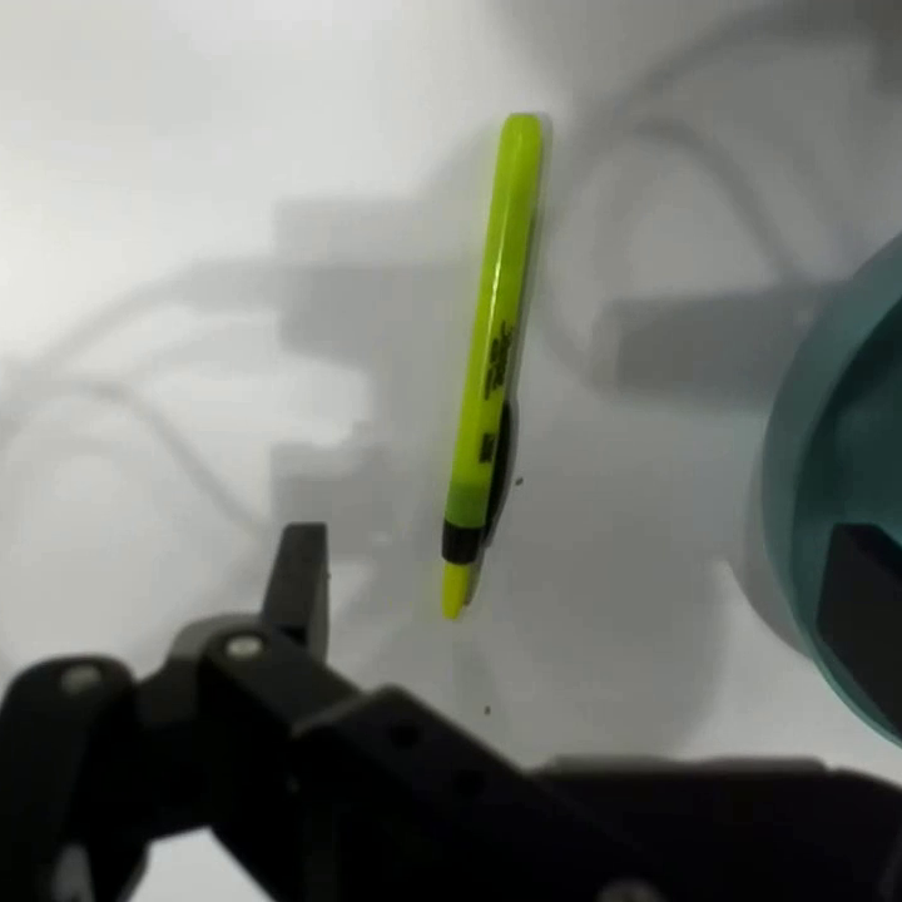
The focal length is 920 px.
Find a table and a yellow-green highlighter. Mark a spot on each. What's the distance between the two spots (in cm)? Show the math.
Table: at (3, 252), depth ~ 26.7 cm
Yellow-green highlighter: at (494, 325), depth ~ 26.4 cm
Difference in the image plane ~ 14.4 cm
Depth difference = 26.7 - 26.4 = 0.3 cm
Straight-line distance = sqrt(difference in the image plane**2 + depth difference**2) = sqrt(14.4**2 + 0.3**2) = 14.4 cm
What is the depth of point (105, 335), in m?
0.28
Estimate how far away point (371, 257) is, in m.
0.27
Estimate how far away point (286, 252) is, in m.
0.27
